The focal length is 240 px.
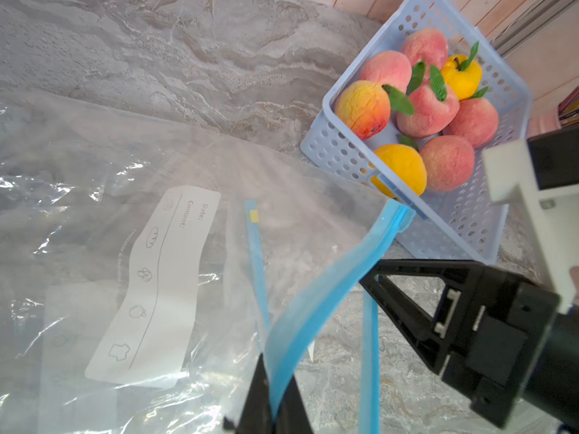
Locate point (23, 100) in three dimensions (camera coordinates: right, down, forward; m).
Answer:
(-0.252, -0.103, 0.215)

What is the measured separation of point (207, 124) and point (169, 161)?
0.206ft

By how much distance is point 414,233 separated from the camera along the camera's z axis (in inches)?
12.09

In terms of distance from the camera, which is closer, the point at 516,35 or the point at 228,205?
the point at 228,205

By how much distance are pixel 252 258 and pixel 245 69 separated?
23.1 centimetres

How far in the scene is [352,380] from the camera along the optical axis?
0.27 metres

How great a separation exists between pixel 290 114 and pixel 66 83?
0.803 ft

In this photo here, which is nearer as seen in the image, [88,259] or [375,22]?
[88,259]

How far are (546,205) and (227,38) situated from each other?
357mm

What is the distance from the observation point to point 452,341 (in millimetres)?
139

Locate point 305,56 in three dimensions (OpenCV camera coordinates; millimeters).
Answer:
(22, -221, 366)

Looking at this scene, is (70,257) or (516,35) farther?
(516,35)

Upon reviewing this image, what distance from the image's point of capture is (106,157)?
230mm

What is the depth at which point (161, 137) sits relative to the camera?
0.26 meters

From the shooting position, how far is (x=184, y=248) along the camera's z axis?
0.23m

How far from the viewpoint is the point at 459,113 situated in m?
0.39

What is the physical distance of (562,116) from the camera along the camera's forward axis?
34.9cm
